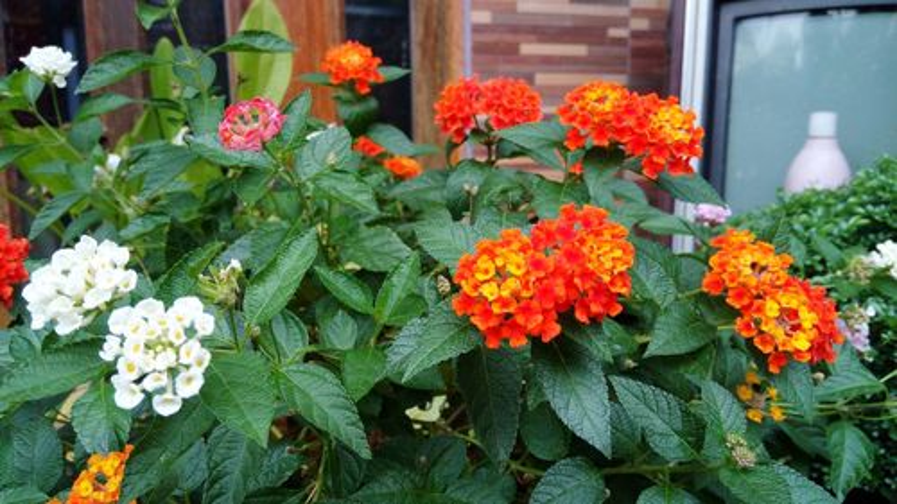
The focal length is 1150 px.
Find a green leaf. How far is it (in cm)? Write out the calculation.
Position in the image: (574, 390)
Edge pixels: (548, 343), (610, 452)
Apparent size = sqrt((610 - 548)^2 + (452 - 343)^2) = 125 px
Physical size: about 4.7 cm
Distance from the camera = focal length * physical size / apparent size = 1150 * 4.7 / 125 = 43.2 cm
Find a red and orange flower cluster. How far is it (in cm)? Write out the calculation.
Position in the image: (546, 277)
Edge pixels: (454, 309), (630, 244)
Apparent size = sqrt((630 - 454)^2 + (309 - 244)^2) = 188 px
Physical size: about 6.8 cm
Distance from the camera = focal length * physical size / apparent size = 1150 * 6.8 / 188 = 41.6 cm
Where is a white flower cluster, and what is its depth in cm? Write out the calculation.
Position in the image: (78, 284)
Edge pixels: (31, 314), (130, 253)
Apparent size = sqrt((130 - 31)^2 + (314 - 253)^2) = 116 px
Physical size: about 4.1 cm
Distance from the camera = focal length * physical size / apparent size = 1150 * 4.1 / 116 = 40.6 cm
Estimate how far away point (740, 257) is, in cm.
47.3
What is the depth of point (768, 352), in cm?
46.3
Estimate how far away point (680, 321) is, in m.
0.48
